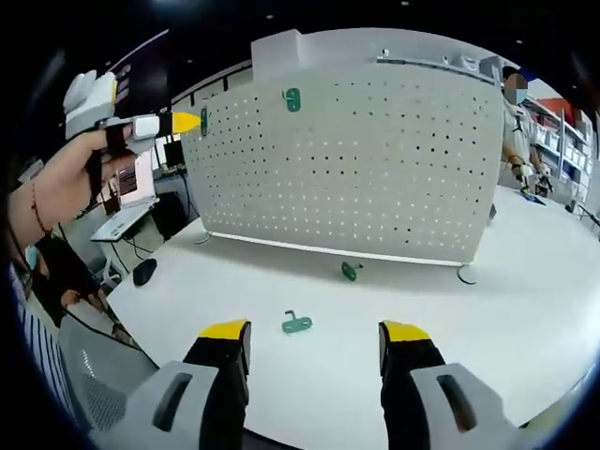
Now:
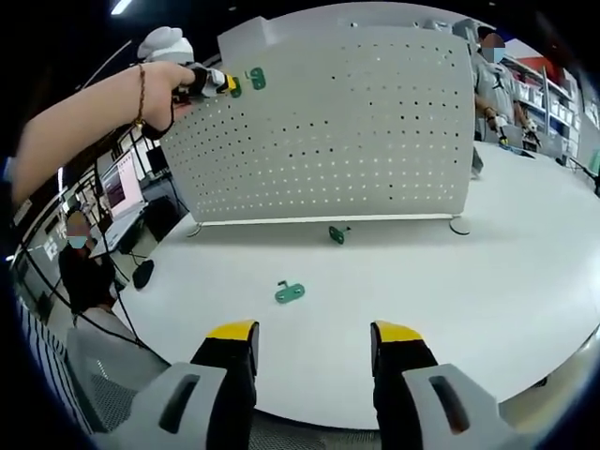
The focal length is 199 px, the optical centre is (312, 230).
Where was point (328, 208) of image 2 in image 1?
[343, 242]
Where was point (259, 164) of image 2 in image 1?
[280, 186]
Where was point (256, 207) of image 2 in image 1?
[270, 228]
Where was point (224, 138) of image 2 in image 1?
[249, 153]
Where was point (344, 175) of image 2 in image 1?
[365, 213]
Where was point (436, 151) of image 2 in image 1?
[457, 201]
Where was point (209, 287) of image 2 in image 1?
[213, 302]
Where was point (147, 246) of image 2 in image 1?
[150, 238]
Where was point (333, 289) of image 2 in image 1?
[339, 325]
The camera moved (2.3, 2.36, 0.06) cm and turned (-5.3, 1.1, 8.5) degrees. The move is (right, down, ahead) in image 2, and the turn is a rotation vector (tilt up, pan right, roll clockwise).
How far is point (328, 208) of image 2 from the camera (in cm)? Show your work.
Same point in image 1: (343, 242)
Lens distortion: small
With the camera's turn undone = (343, 242) rotated by (5.3, -1.1, -8.5) degrees = (339, 219)
Disparity in x = 339 - 328 = 11 px
Pixels from centre = 339 - 312 = 27 px
Depth = (focal length × move right - pixels from centre × move ahead) / disparity = (199 × 2.3 - 27 × 0.06) / 11 = (457.7 - 1.62) / 11 = 456.08 / 11 = 41.5 cm
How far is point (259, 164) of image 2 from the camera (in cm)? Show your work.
Same point in image 1: (280, 186)
Lens distortion: small
With the camera's turn undone = (280, 186) rotated by (5.3, -1.1, -8.5) degrees = (268, 172)
Disparity in x = 268 - 259 = 9 px, too small to triangulate
Depth by eye ≈ 37.9 cm
